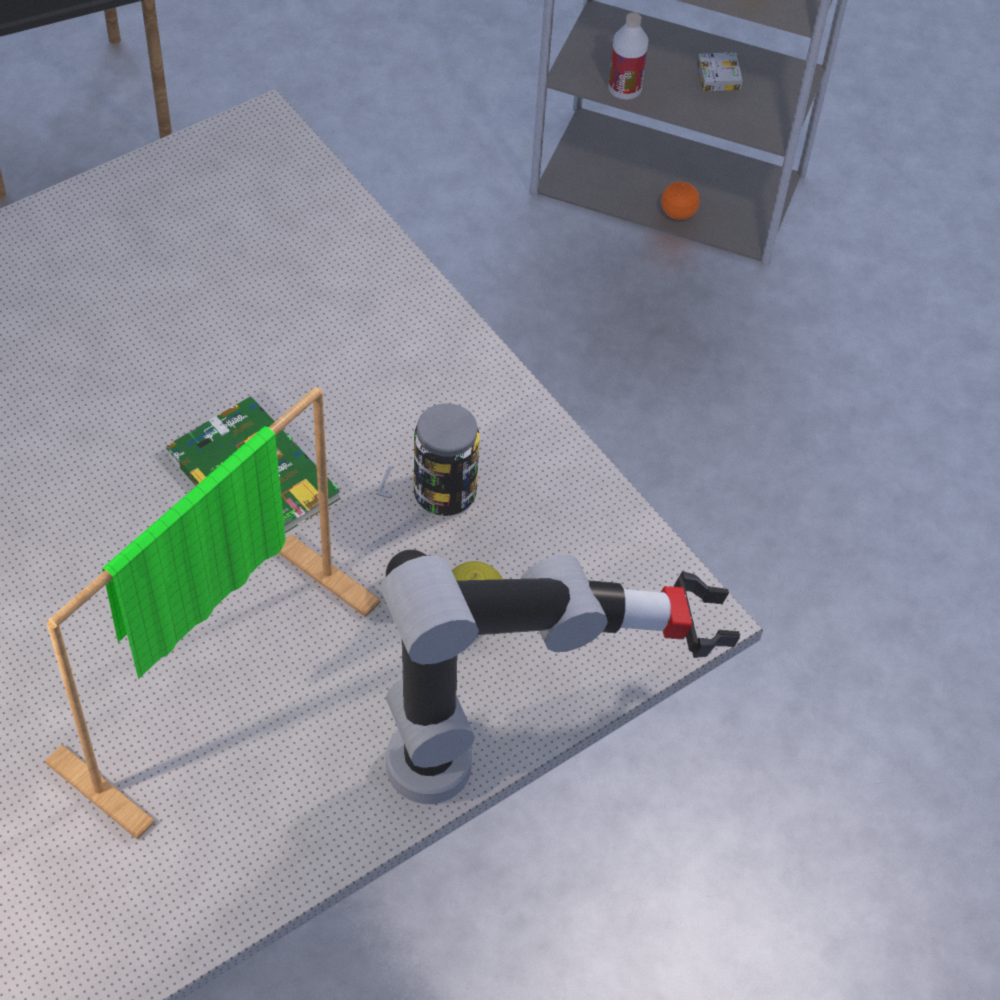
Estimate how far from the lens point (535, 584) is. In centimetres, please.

In camera coordinates, point (535, 584) has a depth of 226 centimeters.

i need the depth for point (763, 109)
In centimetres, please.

The estimated depth of point (763, 109) from the camera is 399 centimeters.

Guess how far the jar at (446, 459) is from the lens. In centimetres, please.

From where the picture was taken, the jar at (446, 459) is about 253 centimeters away.

